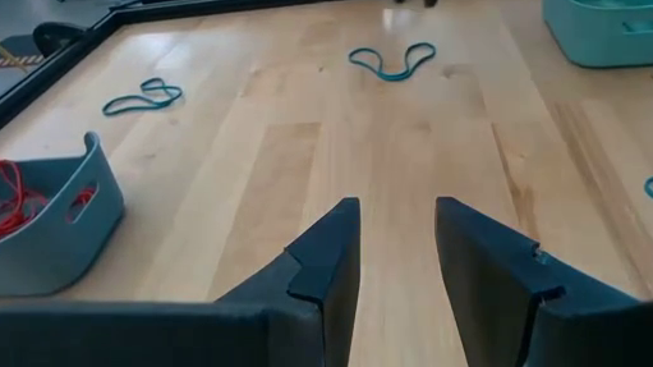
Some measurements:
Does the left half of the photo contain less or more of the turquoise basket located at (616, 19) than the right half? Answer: less
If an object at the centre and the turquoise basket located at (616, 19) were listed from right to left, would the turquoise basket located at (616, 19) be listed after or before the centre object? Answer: before
